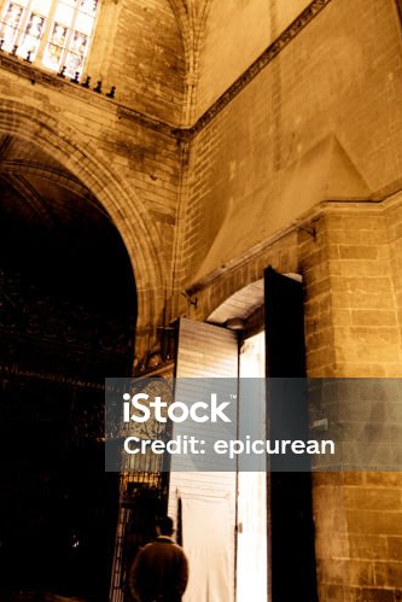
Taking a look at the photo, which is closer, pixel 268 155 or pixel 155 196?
pixel 268 155

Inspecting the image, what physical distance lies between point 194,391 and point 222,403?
1.86ft

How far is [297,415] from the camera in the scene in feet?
22.6

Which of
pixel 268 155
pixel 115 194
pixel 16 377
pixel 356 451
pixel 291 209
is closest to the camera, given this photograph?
pixel 356 451

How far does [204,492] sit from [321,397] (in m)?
3.12

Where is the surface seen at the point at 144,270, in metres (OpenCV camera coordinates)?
(-1.07, -0.61, 10.89)

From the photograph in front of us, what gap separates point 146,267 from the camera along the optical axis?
10891 mm

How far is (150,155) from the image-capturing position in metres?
11.6

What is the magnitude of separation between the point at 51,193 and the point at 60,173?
0.95m

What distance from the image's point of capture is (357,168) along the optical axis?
23.5ft

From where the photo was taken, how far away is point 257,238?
26.7ft

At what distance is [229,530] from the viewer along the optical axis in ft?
29.3

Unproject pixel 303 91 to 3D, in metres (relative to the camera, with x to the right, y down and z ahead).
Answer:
(1.58, -3.26, 8.65)

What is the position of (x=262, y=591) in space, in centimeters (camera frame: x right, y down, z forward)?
(113, 530, 1173)

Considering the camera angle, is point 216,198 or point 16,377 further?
point 16,377

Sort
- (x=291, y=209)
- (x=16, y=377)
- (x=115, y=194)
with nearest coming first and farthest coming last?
(x=291, y=209), (x=115, y=194), (x=16, y=377)

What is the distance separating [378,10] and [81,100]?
5911 mm

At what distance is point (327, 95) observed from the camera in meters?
8.07

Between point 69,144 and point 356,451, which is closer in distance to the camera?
point 356,451

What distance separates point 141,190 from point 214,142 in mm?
1696

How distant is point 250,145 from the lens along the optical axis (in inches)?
384

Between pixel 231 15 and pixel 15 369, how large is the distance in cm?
913

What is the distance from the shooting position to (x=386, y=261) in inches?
257
